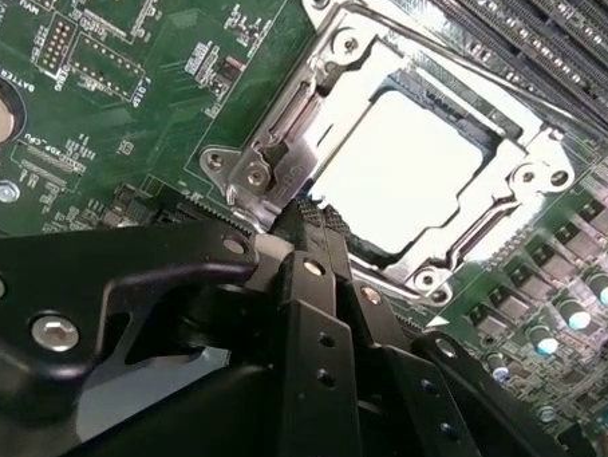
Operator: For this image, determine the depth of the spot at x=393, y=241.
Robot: 175 millimetres
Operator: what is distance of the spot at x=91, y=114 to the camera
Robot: 158 millimetres
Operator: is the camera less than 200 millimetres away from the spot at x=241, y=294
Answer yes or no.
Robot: yes
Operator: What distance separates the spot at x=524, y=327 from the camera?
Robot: 205 millimetres
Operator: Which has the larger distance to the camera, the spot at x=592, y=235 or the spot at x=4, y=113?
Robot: the spot at x=592, y=235
